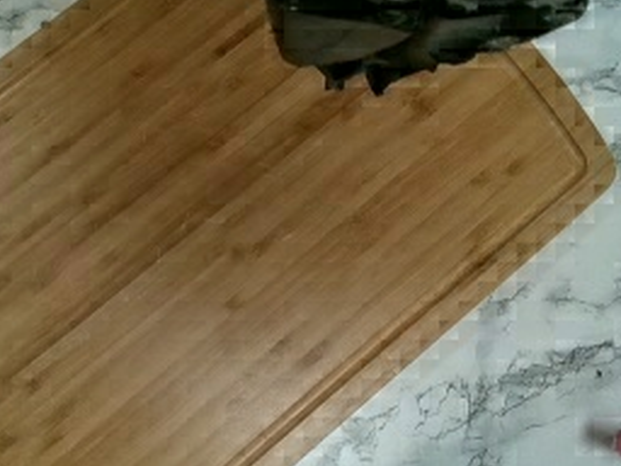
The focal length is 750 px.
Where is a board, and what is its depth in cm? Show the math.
Pixel: (187, 260)
Opposite edges: (53, 23), (350, 410)
Size in pixels = sqrt((350 - 53)**2 + (410 - 23)**2) = 488 px
Real size ~ 29.3 cm
Depth = focal length * real size / size in pixels = 750 * 29.3 / 488 = 45.0 cm
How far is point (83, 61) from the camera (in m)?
0.460
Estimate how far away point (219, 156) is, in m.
0.444
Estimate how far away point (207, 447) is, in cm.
41.7
